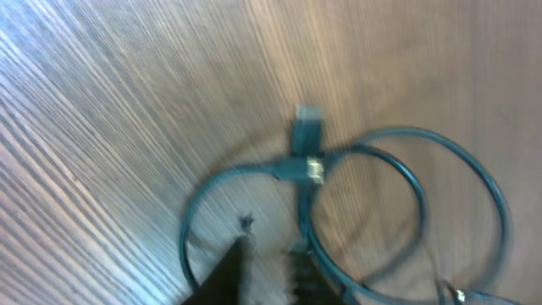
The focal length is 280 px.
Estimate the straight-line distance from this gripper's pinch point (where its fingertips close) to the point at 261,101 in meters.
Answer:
0.091

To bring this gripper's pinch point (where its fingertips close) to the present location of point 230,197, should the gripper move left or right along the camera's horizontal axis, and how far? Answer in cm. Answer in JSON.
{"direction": "left", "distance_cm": 2.7}

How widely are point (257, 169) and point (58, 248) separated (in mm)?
130

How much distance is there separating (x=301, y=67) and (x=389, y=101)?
0.070 meters

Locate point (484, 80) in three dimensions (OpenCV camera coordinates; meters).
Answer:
(0.159, -0.055, 0.203)

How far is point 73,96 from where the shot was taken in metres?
0.132

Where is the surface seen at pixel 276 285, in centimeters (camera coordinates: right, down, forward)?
(0.4, 11.6, 24.0)

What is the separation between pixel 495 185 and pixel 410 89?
169 millimetres

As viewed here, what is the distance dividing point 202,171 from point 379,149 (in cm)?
12.8

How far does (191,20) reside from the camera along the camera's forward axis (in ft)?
0.432

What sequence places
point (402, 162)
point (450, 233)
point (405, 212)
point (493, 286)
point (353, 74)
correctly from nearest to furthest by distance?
point (353, 74) < point (402, 162) < point (405, 212) < point (450, 233) < point (493, 286)

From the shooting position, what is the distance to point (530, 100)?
22.8cm

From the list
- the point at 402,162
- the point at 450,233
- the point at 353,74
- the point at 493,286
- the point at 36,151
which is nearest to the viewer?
the point at 36,151

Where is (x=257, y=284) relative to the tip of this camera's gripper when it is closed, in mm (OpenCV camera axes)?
(-11, 77, 136)

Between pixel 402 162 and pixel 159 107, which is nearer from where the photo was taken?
pixel 159 107

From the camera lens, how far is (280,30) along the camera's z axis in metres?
0.145

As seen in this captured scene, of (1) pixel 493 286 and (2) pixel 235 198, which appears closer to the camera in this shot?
(2) pixel 235 198

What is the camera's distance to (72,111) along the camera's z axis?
0.134 meters

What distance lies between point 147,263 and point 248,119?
12.4 centimetres

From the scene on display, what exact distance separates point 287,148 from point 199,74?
0.071m

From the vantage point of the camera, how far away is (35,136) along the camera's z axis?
0.135 metres

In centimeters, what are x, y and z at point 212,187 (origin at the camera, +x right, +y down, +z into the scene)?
(-3.8, 2.2, 17.6)

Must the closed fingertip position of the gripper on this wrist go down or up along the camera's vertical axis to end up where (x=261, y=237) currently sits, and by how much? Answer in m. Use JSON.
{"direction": "down", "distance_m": 0.030}

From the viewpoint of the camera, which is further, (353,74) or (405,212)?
(405,212)

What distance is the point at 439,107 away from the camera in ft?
0.662

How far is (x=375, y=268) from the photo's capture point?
27.2 cm

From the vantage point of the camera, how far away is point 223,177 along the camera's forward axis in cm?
17.5
